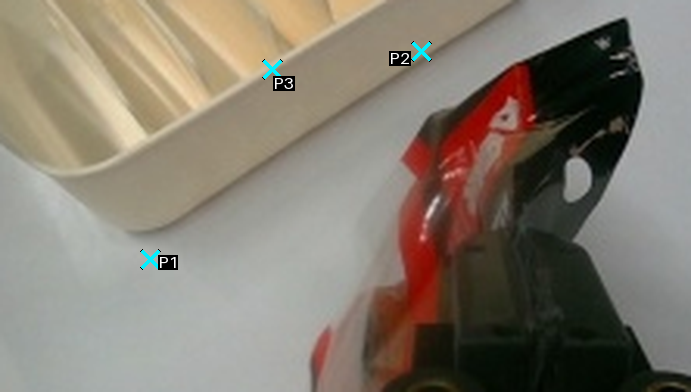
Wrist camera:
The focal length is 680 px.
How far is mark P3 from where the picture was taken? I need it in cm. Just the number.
24.3
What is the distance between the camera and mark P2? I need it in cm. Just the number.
29.3
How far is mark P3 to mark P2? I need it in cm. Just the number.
7.8
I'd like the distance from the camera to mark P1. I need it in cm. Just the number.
26.9
